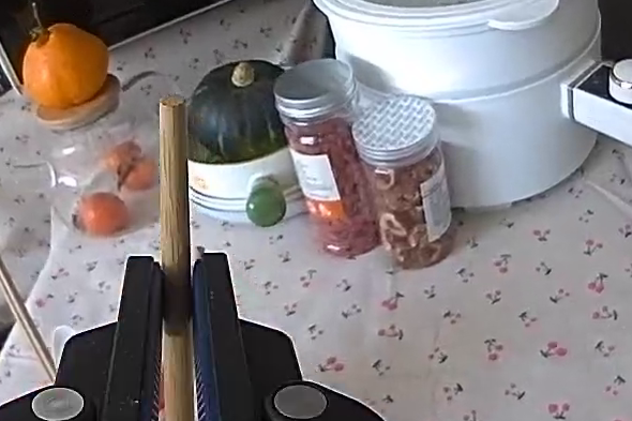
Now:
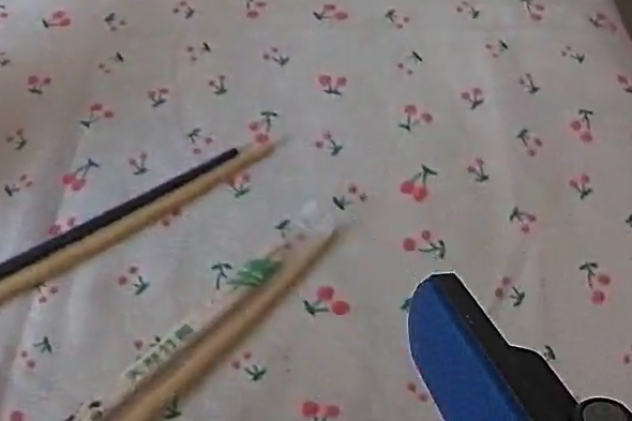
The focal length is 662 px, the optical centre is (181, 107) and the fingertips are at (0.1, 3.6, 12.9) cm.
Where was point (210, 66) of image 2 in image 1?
[463, 404]
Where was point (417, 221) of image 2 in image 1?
out of view
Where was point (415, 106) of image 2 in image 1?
[620, 420]
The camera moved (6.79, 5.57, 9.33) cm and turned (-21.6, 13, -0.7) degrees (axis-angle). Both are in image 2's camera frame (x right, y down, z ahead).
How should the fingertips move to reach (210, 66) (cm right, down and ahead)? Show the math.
In image 1: (463, 404)
Lens distortion: too large to triangulate
Depth by eye ≈ 32.3 cm
Right of the camera = (x - centre x) · depth / focal length = (210 - 181) · 32.3 / 662 = 1.4 cm
Down from the camera = (y - centre y) · depth / focal length = (66 - 107) · 32.3 / 662 = -2.0 cm
From the fingertips = (right, down, depth) - fingertips = (1.4, -2.0, 32.3) - (0.1, 3.6, 12.9) = (1.3, -5.6, 19.4) cm
Between the fingers? no
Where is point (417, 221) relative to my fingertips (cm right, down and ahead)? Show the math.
In image 1: out of view, so can't triangulate
Depth by eye ≈ 25.2 cm
Right of the camera ≈ 9.5 cm
Down from the camera ≈ 4.6 cm
From the fingertips = (right, down, depth) - fingertips = (9.5, 4.6, 25.2) - (0.1, 3.6, 12.9) = (9.4, 1.0, 12.3) cm
Between the fingers? no
